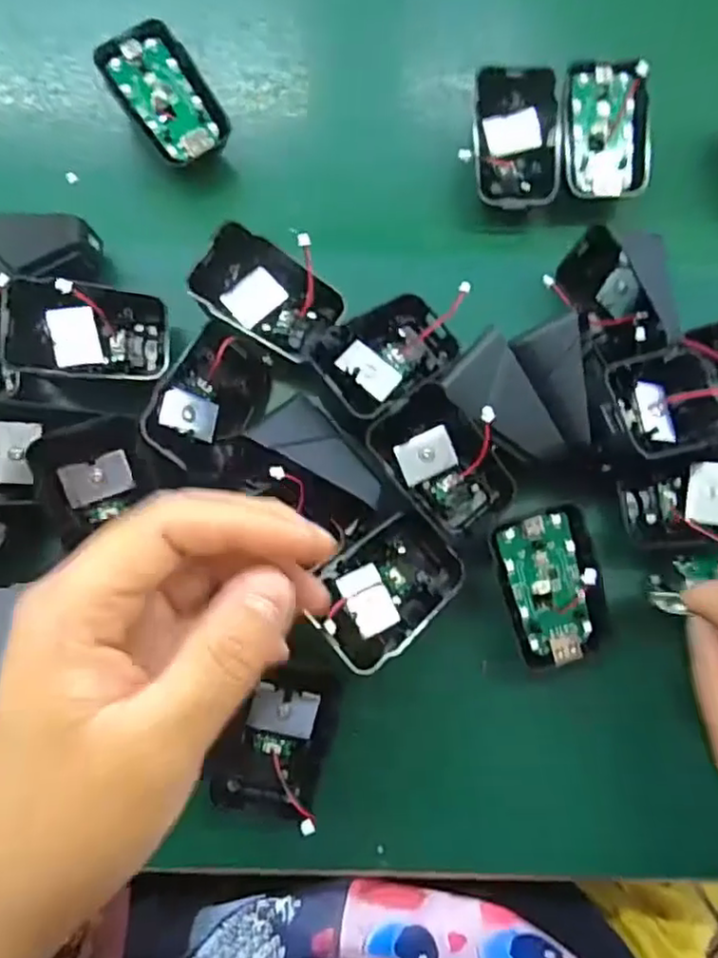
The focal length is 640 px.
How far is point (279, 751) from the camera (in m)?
0.256
